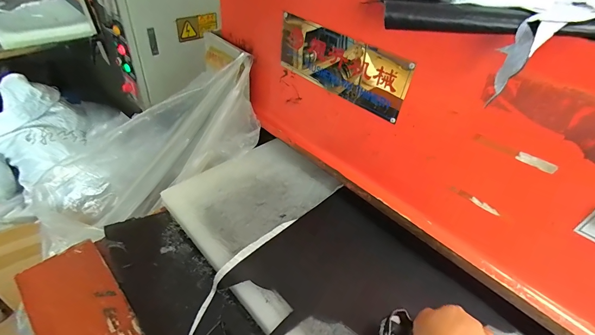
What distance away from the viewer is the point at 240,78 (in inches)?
26.31

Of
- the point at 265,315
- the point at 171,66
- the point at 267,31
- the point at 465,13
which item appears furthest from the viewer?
the point at 171,66

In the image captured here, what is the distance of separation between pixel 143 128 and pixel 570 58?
0.765m

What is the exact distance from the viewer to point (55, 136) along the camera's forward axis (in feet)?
3.594

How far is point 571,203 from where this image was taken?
0.377m

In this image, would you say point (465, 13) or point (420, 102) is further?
point (420, 102)

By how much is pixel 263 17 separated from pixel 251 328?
569 millimetres

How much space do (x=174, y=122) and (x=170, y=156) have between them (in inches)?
3.19

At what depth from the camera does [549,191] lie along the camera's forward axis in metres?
0.389

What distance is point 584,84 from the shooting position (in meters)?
0.323

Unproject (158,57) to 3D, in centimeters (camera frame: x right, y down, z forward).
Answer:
(-48.3, -37.9, 107.1)

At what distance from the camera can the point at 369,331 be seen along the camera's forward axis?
1.513 feet

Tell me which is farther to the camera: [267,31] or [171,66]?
[171,66]

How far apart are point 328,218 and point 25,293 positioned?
50.1cm

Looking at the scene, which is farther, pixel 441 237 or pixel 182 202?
pixel 182 202

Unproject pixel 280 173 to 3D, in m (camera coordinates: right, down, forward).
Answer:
(-0.038, 0.013, 0.687)

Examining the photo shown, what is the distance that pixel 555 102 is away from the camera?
34.6 centimetres

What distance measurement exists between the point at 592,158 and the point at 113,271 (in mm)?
673

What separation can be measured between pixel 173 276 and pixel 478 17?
0.561 m

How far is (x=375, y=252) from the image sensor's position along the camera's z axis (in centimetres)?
65.2

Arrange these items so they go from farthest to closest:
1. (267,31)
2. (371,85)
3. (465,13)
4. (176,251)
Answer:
1. (267,31)
2. (176,251)
3. (371,85)
4. (465,13)

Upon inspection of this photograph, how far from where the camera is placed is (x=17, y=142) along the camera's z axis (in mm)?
1097

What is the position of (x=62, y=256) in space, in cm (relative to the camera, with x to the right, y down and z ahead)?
(-38.9, 14.7, 51.1)
